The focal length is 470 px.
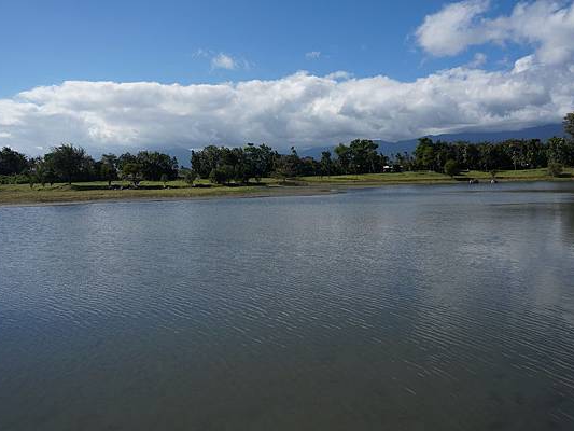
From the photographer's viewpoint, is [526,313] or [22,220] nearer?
[526,313]

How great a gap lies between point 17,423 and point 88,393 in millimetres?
1481

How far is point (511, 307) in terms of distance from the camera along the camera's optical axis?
51.9ft

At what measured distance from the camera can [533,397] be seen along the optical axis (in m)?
9.74

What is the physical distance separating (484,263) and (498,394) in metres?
14.2

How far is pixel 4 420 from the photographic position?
9.51 metres

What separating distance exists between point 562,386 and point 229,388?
725 cm

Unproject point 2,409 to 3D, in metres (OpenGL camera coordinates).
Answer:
(-5.95, -4.07, -9.94)

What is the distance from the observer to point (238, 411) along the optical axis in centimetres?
952

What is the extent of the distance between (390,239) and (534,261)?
9.67 metres

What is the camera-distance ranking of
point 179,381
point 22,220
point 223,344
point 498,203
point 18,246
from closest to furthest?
point 179,381 → point 223,344 → point 18,246 → point 22,220 → point 498,203

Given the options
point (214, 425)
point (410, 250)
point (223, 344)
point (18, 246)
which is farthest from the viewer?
point (18, 246)

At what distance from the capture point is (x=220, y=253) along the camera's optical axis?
27672 mm

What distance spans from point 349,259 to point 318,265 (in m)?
2.36

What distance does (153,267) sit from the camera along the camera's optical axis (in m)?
24.0

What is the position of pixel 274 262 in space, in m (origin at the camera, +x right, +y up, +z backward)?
(-0.67, -2.43, -24.49)

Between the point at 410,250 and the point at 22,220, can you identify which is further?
the point at 22,220

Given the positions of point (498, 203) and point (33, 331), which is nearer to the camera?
point (33, 331)

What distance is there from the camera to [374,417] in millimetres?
9158

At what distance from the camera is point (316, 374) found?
1111 centimetres

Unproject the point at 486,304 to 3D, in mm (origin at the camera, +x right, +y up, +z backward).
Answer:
(6849, -3057, -16195)

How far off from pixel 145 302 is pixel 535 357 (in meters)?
12.9

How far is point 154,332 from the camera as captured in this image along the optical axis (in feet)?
47.1
